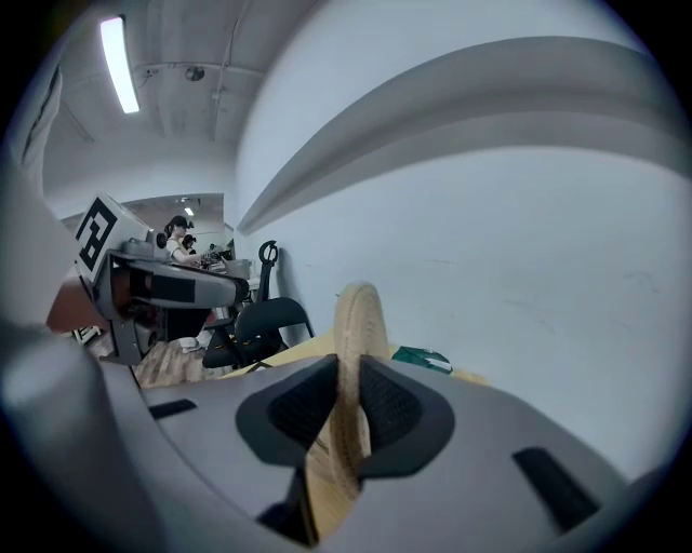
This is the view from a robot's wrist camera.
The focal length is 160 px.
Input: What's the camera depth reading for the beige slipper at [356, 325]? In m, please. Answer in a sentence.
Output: The distance from the camera to the beige slipper at [356, 325] is 0.120 m.
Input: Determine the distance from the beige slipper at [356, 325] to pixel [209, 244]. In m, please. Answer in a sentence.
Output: The Euclidean distance from the beige slipper at [356, 325] to pixel [209, 244] measures 5.701 m.
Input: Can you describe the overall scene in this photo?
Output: A wide-angle view from a gripper shows its two dark jaws closed around a beige item in front of a plain white wall. To the left are another gripper-like device with a black-and-white square marker and a black chair. Farther back, a person in a dark cap stands in a room lit by ceiling lights.
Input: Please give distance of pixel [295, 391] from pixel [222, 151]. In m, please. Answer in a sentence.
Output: The distance from pixel [295, 391] to pixel [222, 151] is 3.780 m.
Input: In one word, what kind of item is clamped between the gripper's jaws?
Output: Slipper
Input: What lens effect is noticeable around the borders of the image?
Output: Fisheye distortion with dark corners
